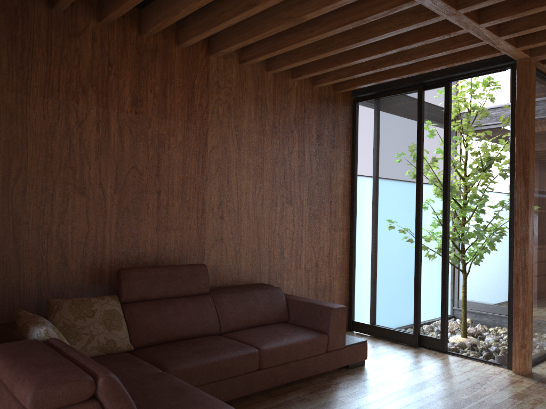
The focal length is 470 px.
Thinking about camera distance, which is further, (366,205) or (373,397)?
(366,205)

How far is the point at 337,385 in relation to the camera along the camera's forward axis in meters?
3.09

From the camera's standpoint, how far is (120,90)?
3.07 metres

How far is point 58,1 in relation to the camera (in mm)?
2690

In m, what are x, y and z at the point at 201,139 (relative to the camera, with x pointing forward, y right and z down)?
(3.48, -0.59, -0.50)

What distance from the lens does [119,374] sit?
229 centimetres

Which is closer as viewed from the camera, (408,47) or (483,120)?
(408,47)

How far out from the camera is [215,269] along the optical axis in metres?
3.57

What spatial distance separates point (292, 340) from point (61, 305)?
139cm

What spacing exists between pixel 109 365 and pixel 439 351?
2.71 metres

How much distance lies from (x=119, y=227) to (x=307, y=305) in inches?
56.3

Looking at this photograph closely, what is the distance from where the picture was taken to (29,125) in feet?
8.89

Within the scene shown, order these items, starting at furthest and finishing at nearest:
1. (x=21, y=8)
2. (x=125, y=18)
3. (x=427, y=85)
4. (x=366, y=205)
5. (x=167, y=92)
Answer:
(x=366, y=205)
(x=427, y=85)
(x=167, y=92)
(x=125, y=18)
(x=21, y=8)

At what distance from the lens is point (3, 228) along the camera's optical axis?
2.62 m

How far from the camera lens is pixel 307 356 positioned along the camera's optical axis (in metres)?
3.10

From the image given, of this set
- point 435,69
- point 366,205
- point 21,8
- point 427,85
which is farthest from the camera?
point 366,205

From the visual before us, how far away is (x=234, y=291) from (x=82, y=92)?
165 centimetres

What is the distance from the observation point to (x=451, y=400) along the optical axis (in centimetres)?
288

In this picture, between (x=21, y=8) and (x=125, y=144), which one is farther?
(x=125, y=144)

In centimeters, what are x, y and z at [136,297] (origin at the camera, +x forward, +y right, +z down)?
(288, -88, 55)

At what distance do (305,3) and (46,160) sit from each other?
5.85ft

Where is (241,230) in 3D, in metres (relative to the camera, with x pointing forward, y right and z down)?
(3.73, -0.31, 0.19)

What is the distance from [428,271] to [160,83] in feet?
8.70
